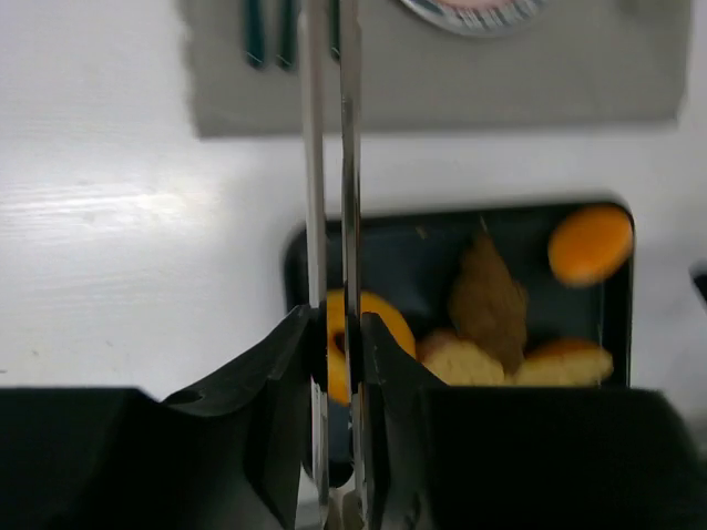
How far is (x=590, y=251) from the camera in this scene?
37.9cm

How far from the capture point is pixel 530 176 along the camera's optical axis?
0.406 m

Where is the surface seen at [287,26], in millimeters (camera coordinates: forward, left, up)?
(322, 49, 177)

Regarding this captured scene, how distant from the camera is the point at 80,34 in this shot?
11.81 inches

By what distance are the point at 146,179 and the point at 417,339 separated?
25.6cm

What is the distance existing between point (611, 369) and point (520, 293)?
0.176 m

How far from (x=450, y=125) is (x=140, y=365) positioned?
324 mm

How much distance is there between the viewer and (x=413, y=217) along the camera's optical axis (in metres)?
0.382

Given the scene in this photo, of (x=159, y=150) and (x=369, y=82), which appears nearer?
(x=159, y=150)

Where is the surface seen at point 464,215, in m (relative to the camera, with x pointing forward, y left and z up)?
(0.393, -0.100, 0.044)

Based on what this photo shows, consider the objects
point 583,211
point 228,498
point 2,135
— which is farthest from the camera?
point 583,211

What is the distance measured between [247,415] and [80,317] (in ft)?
1.045

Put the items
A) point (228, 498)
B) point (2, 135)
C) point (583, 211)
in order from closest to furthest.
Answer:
point (228, 498)
point (2, 135)
point (583, 211)

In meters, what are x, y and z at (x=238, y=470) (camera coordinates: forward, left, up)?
(0.067, 0.018, -0.032)

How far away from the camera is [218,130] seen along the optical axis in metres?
0.331

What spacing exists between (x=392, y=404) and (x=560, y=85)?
0.410m

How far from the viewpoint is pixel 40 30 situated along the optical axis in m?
0.294

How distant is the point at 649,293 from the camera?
1.521 feet

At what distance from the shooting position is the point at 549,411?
3.2 cm

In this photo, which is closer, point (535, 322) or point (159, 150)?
point (159, 150)

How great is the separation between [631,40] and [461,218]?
0.231 meters

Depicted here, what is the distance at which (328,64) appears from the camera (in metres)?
0.339
